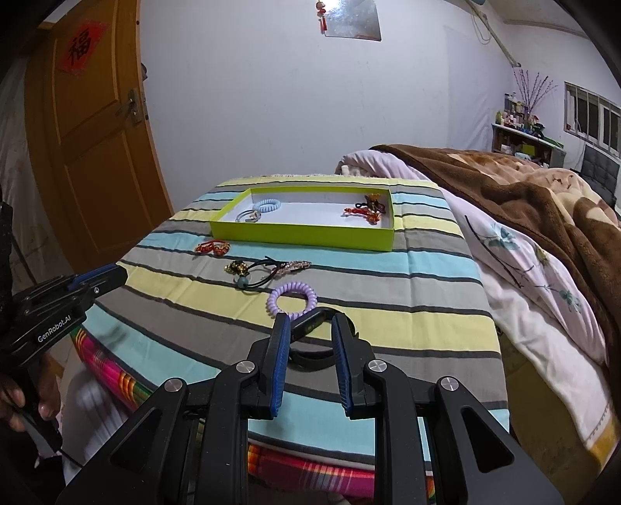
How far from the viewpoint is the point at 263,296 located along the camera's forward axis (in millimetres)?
262

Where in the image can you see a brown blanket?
(543, 202)

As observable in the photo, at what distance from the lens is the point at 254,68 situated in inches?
40.14

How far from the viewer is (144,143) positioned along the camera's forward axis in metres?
0.825

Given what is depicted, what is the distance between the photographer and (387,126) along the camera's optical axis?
4.581ft

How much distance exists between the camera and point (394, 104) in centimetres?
130.7

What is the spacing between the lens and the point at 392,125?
4.587 ft

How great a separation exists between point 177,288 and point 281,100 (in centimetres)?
132.6

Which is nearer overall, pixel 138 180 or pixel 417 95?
pixel 138 180

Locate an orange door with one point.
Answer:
(89, 128)

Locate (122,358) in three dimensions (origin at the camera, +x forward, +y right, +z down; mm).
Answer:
(189, -207, 109)

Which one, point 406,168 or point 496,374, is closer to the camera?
point 496,374

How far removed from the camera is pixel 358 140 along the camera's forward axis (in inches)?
55.87

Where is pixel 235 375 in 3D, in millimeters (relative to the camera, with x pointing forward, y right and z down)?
(71, -25, 39)

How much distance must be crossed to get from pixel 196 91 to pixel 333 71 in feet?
2.702

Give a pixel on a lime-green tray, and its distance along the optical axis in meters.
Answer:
[303, 235], 0.324 meters

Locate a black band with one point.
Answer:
(313, 360)

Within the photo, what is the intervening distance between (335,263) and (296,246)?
0.066 m

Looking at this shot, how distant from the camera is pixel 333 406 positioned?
0.510 ft

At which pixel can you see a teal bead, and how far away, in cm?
(242, 282), 27.0 cm

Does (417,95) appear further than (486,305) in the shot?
Yes

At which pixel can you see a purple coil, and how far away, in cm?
(292, 298), 25.5 cm

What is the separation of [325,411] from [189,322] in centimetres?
17.1
